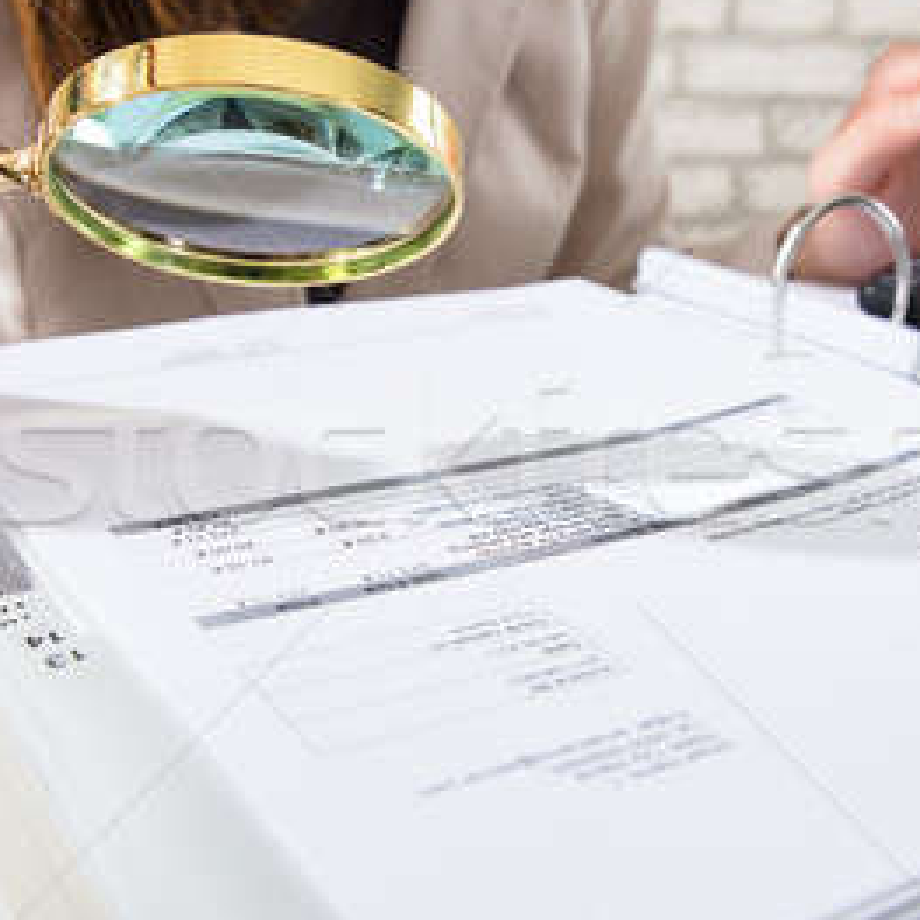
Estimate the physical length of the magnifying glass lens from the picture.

9.0 centimetres

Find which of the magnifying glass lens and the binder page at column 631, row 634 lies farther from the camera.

the magnifying glass lens

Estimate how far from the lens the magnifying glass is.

32.1 centimetres

